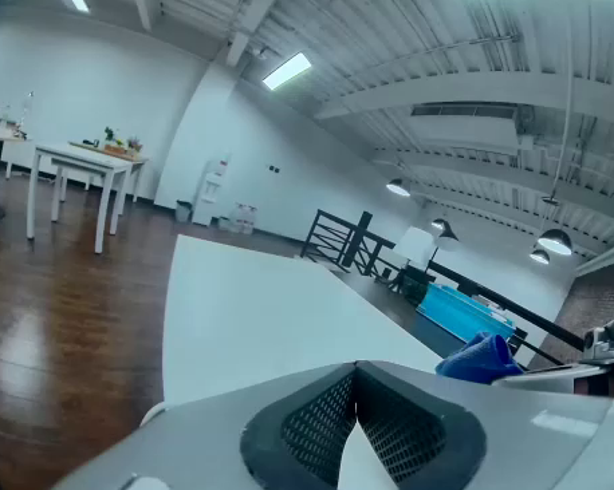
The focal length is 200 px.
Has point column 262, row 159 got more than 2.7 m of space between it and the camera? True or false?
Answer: True.
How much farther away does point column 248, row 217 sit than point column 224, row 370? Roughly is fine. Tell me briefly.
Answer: By about 3.5 m.
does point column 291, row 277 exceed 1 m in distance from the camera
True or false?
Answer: False.
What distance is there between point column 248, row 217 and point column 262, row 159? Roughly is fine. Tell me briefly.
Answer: My estimate is 1.1 m.
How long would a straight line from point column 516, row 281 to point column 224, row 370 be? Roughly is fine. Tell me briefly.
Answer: My estimate is 5.5 m.
